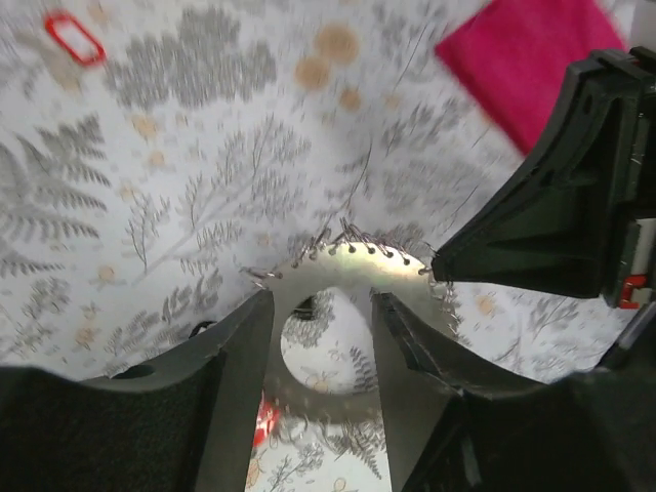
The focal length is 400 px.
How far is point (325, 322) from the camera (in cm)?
29.7
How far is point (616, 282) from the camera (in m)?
0.17
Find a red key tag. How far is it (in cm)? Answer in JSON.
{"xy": [65, 30], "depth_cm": 28.9}
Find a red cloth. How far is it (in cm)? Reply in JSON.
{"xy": [510, 53], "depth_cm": 37.0}
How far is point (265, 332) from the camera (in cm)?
13.7
